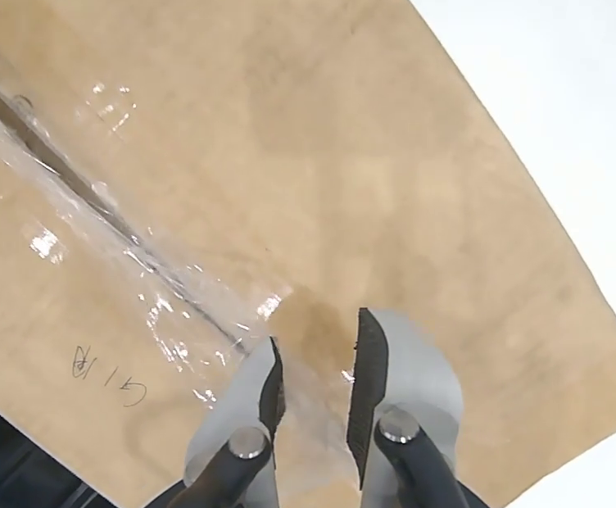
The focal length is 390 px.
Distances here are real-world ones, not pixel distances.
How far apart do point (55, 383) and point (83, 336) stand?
2.8 centimetres

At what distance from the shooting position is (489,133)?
13.7 cm

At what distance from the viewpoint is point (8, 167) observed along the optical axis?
15.6 cm

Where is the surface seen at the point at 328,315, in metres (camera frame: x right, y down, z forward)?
(0.007, 0.026, 0.152)

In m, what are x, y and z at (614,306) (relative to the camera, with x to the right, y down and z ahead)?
(0.246, 0.042, 0.301)

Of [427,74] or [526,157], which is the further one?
[526,157]

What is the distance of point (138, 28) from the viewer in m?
0.141

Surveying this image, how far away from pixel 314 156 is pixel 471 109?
5.4cm

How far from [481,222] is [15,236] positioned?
0.575 feet

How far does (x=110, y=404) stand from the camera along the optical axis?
17.3cm

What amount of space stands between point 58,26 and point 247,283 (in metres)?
0.105

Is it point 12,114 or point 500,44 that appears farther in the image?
point 500,44

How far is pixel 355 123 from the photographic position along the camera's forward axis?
0.460ft

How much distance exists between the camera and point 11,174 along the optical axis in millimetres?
156

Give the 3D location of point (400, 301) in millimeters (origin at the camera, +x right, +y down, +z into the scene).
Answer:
(33, 20, 148)

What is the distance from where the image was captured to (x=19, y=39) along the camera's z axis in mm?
145

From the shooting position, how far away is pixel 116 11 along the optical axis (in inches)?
5.55

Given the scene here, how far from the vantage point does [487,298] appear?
145mm

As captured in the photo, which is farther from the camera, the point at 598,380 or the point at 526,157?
the point at 526,157

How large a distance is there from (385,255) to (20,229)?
0.456 feet

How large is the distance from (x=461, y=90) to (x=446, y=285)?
0.066 m
